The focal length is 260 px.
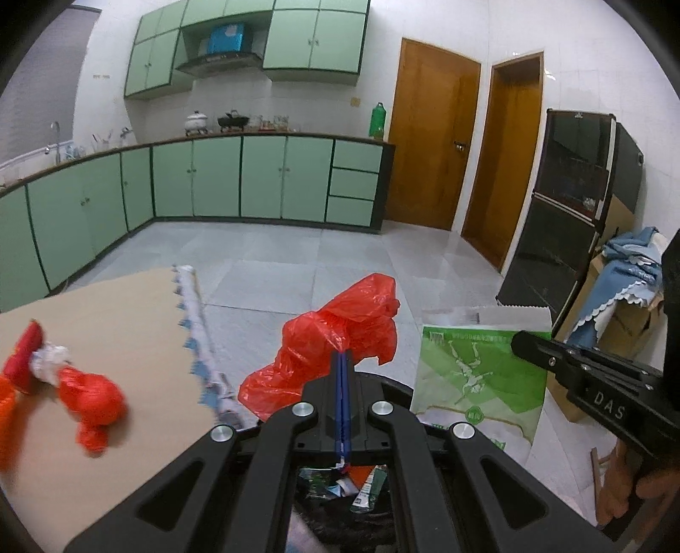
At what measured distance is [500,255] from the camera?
2.008 m

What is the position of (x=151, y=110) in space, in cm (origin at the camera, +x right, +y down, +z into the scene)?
(-203.2, -192.7, 173.9)

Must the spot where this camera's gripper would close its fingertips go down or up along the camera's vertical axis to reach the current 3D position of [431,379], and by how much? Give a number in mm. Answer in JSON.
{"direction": "down", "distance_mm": 43}

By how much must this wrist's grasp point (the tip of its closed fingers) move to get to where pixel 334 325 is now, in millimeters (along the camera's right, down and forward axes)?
(-3, -16, 5)

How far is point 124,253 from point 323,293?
152.8cm

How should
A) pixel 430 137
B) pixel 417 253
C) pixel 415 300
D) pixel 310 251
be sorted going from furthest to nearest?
pixel 430 137
pixel 417 253
pixel 310 251
pixel 415 300

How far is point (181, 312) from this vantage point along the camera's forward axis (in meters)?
0.275

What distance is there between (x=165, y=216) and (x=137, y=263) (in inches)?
34.58

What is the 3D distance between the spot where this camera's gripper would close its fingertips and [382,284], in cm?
4.8

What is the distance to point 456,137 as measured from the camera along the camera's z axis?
2067 mm

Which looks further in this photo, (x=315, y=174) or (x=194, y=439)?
(x=315, y=174)

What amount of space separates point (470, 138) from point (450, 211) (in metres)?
0.833

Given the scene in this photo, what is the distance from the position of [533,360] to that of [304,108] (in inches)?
99.45

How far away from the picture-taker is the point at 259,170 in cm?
180.2

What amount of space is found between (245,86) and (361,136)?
1244 mm

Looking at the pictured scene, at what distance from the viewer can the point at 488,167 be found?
205.4cm

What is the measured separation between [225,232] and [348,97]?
162.5 centimetres

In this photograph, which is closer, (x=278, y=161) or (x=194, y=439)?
(x=194, y=439)

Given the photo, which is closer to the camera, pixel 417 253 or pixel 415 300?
pixel 415 300

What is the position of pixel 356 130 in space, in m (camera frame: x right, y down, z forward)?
(0.154, -1.459, 2.079)

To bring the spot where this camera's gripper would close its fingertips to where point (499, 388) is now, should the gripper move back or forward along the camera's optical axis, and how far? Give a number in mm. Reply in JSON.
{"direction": "forward", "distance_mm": 30}

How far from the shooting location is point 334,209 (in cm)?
199.1

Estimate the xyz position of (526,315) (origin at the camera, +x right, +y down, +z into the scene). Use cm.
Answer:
(13.7, 1.9, 15.5)

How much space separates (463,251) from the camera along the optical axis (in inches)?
82.48

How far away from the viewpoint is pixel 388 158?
176.9 centimetres

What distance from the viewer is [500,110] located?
1.726 m

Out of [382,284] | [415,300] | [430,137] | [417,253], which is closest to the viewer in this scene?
[382,284]
